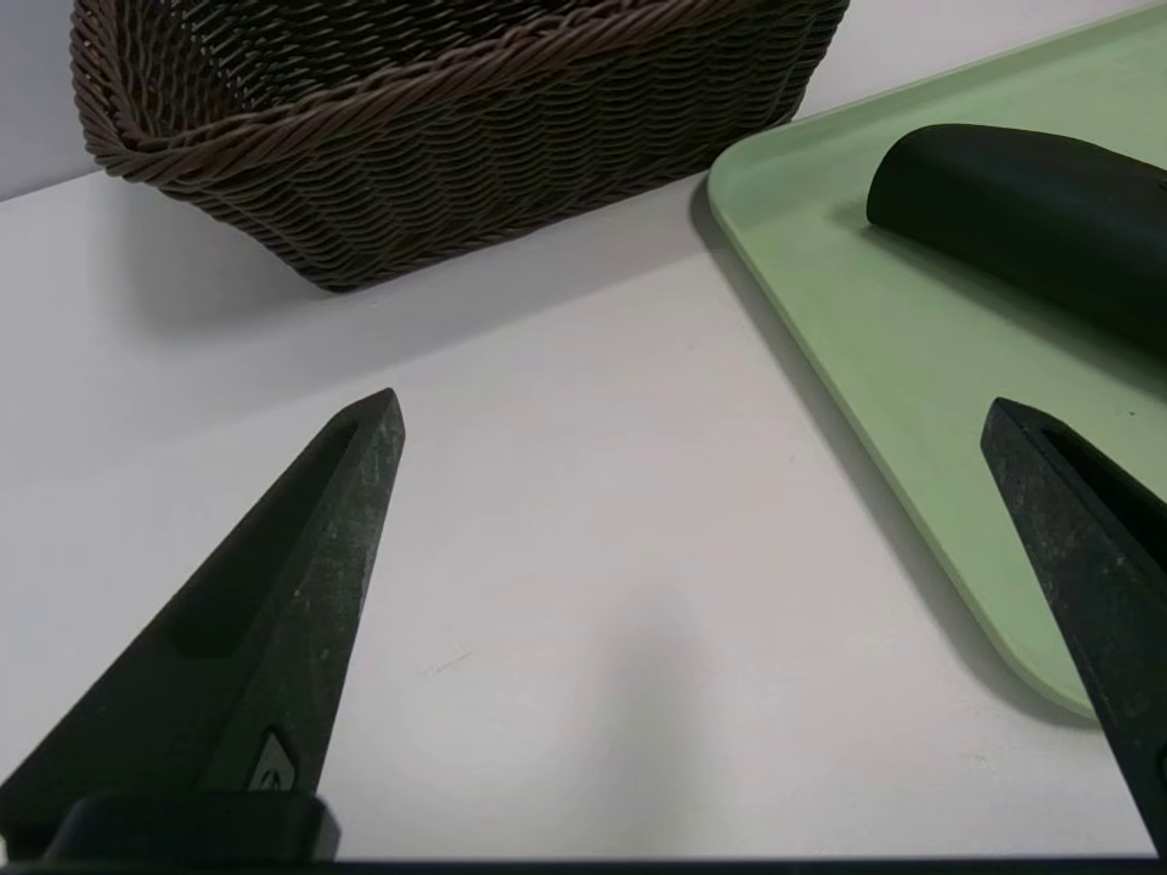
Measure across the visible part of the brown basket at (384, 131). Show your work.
True size ≈ 23.8 cm
Opposite edges: (88, 145), (726, 145)
Size in pixels = 726 - 88 = 638 px
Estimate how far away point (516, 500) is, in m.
0.272
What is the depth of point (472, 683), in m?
0.237
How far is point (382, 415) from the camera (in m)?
0.114
